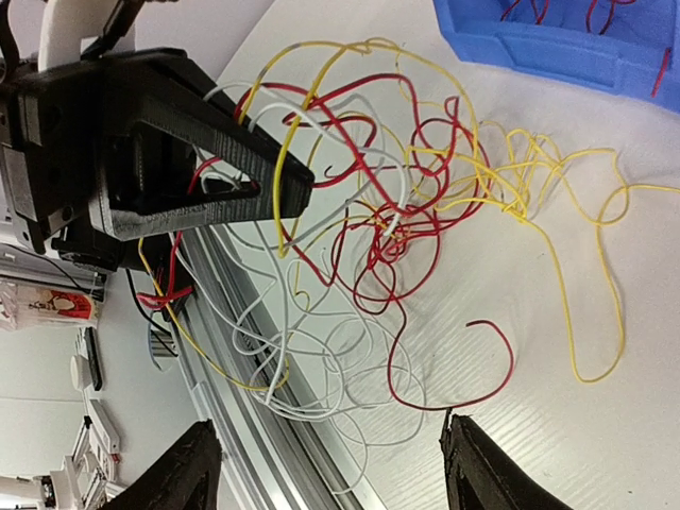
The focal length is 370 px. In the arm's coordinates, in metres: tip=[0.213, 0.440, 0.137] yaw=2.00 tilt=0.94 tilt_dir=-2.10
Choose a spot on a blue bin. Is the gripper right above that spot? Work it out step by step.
Blue bin: at (619, 61)
Spot straight below the gripper: (477, 385)
Error right in the image ≈ 0.119 m
Error up in the image ≈ 0.148 m
Image right, in the arm's axes = (cos(yaw), sin(yaw)) = (cos(2.00), sin(2.00)) = (-0.416, 0.909)
Image up, in the arm's axes = (-sin(yaw), cos(yaw)) = (-0.909, -0.416)
Move = error right × image right + error up × image up = 0.119 × (-0.416, 0.909) + 0.148 × (-0.909, -0.416) = (-0.184, 0.047) m
Goal = tip + move = (0.213, 0.440) + (-0.184, 0.047) = (0.029, 0.487) m
Distance to move = √((-0.184)² + 0.047²) = 0.190 m
Lined up (within 0.02 m)? 0.190 ≥ 0.02, so no
